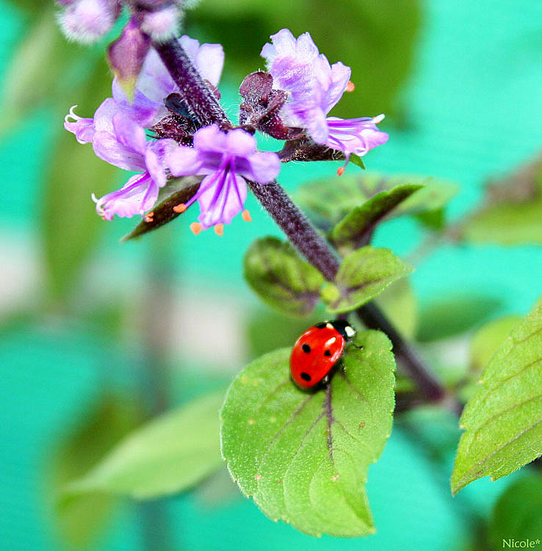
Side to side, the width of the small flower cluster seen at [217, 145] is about 0.025 meters.
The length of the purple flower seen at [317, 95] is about 0.013 meters.
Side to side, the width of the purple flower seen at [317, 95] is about 0.007 meters.
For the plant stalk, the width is 0.002 meters.
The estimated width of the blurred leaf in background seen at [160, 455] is 0.009 meters.
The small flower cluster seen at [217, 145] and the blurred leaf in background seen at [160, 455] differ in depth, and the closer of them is the small flower cluster.
